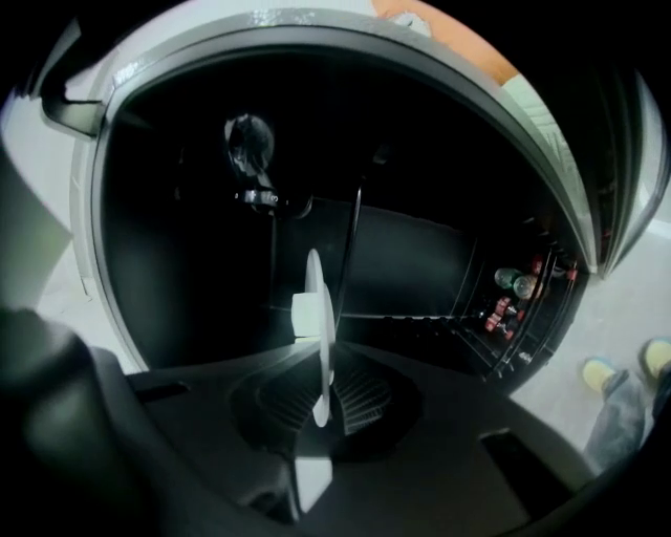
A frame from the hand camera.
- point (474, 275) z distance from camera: 36.8cm
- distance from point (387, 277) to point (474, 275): 27.3cm
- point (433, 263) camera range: 35.9cm
